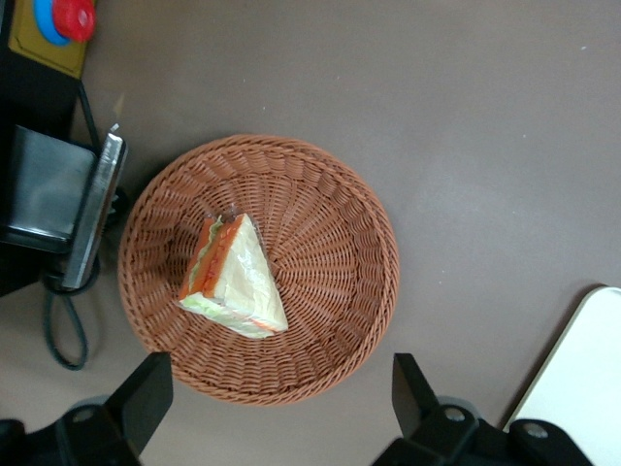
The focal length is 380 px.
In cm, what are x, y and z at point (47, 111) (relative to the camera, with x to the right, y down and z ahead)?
(-25.6, -12.2, 36.0)

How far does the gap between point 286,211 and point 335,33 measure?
0.653 feet

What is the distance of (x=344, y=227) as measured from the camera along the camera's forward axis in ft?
1.418

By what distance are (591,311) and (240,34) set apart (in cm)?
53.7

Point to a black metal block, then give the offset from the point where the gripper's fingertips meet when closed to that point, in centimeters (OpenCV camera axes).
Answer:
[53, 199], offset (-24.7, -9.1, 21.0)

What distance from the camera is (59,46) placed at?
13.46 inches

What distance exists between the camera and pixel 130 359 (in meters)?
0.461

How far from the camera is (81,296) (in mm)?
443

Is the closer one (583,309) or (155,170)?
(155,170)

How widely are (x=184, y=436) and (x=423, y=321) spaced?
340 millimetres

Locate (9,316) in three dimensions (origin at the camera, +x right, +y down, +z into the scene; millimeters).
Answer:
(-360, 92, 443)

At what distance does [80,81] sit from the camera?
1.284 feet

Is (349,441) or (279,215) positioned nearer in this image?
(279,215)

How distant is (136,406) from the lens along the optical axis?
0.117m

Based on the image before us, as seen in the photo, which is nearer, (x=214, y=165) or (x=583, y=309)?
(x=214, y=165)

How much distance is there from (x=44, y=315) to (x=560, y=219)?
0.628m

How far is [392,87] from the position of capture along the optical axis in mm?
418

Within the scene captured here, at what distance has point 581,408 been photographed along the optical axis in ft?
1.640
